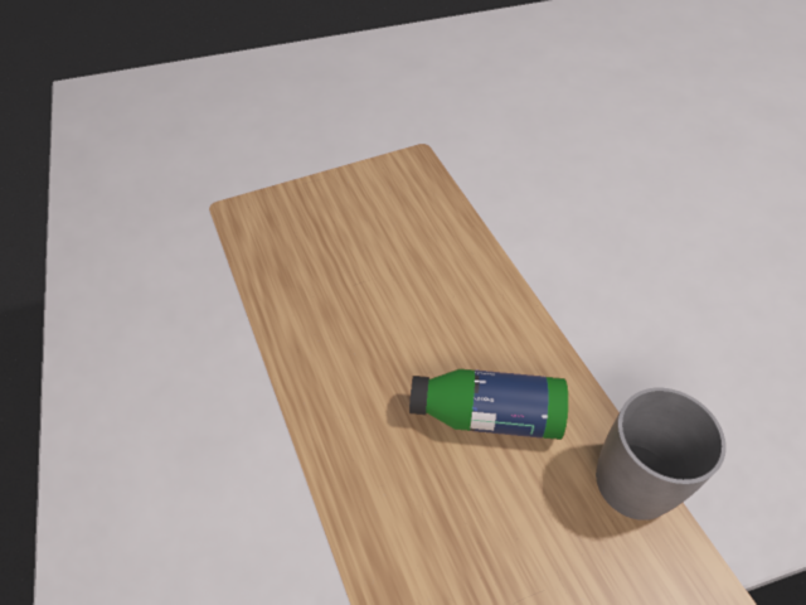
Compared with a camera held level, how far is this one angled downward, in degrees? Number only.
53
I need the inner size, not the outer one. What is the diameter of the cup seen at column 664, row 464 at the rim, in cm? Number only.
6.3
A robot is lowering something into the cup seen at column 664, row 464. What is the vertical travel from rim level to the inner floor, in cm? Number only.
7.8
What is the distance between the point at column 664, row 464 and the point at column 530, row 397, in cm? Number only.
11.8
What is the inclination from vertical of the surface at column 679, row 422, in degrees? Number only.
1
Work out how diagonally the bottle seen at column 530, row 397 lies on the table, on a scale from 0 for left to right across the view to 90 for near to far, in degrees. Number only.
6
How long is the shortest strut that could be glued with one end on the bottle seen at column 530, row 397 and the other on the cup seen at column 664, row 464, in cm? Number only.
2.8
